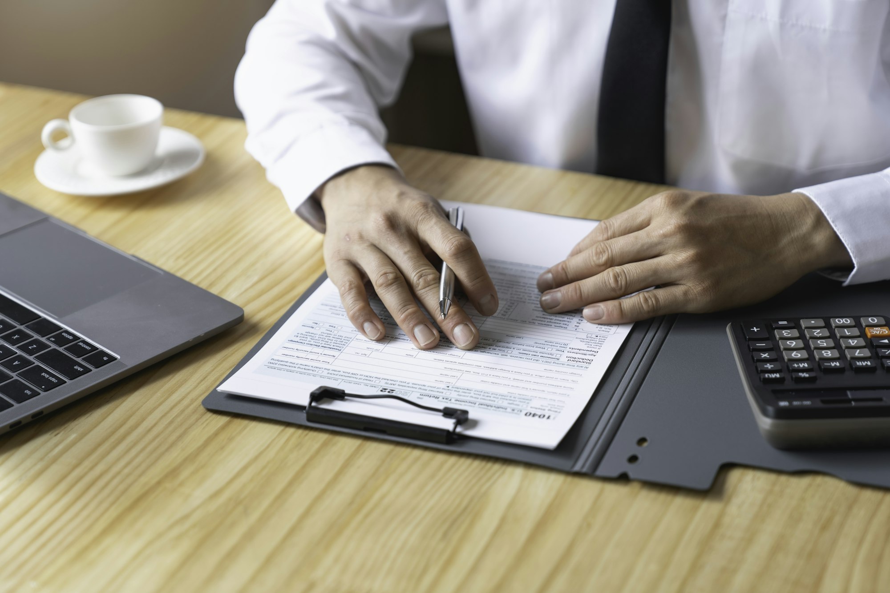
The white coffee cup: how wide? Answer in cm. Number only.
6.8

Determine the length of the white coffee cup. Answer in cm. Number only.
10.3

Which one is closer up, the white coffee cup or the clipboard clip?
clipboard clip

